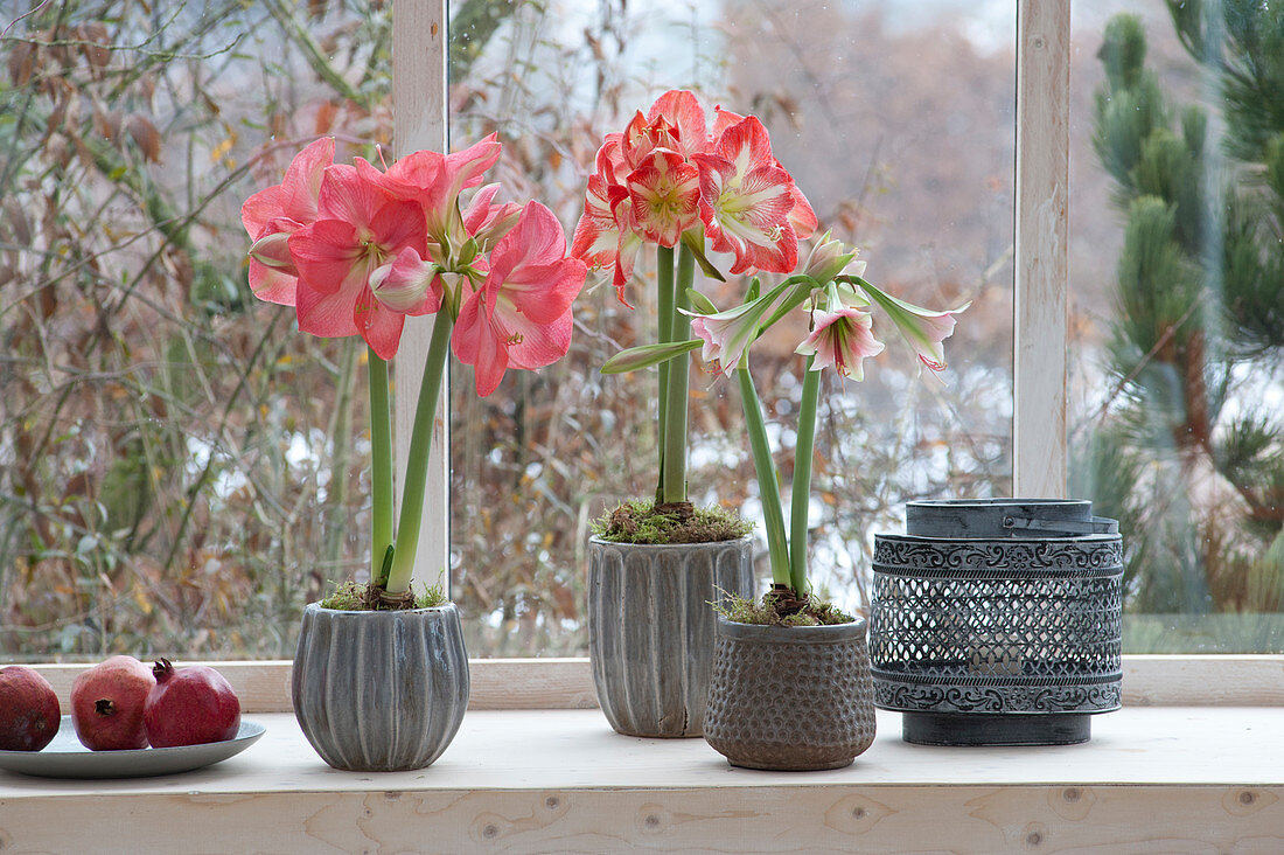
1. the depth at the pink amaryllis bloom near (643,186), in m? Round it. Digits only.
1.75
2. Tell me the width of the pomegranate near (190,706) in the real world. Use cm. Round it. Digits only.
8
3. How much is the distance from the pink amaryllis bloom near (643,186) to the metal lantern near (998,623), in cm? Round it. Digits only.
53
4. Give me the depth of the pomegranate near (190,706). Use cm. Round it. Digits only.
165
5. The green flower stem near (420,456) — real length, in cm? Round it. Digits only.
27
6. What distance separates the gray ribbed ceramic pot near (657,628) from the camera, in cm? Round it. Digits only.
175
